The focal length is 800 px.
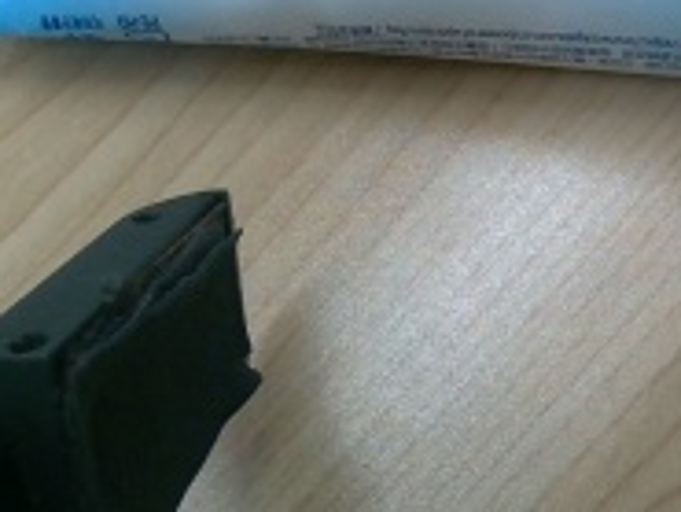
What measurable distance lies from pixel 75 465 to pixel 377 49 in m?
0.07

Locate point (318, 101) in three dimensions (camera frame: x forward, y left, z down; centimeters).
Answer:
(12.9, 0.3, -2.4)

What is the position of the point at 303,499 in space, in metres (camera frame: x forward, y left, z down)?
(0.107, 0.004, 0.031)

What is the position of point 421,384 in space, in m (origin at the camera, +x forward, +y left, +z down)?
(0.109, -0.011, 0.017)

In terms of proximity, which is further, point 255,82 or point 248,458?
point 255,82

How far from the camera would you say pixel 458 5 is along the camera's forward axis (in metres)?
0.11

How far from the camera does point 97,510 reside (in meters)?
0.07

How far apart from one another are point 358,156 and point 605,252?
0.04 meters

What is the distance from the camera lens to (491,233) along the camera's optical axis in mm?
115

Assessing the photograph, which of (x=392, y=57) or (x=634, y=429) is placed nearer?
(x=634, y=429)

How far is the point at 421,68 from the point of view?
0.418 feet

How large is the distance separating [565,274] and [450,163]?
0.080 feet

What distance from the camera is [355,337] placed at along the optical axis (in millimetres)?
113

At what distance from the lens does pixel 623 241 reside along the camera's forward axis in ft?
0.36

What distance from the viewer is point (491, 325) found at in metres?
0.11

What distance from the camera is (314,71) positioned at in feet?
0.43

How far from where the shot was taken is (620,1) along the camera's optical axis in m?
0.10

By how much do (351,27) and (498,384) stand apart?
54 millimetres

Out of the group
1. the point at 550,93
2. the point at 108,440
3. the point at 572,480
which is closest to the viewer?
the point at 108,440

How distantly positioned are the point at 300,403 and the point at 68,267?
0.129ft

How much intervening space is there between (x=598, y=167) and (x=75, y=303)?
7.4 cm

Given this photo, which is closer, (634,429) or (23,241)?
(634,429)

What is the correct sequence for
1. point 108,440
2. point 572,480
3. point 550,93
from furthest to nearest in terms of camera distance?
1. point 550,93
2. point 572,480
3. point 108,440
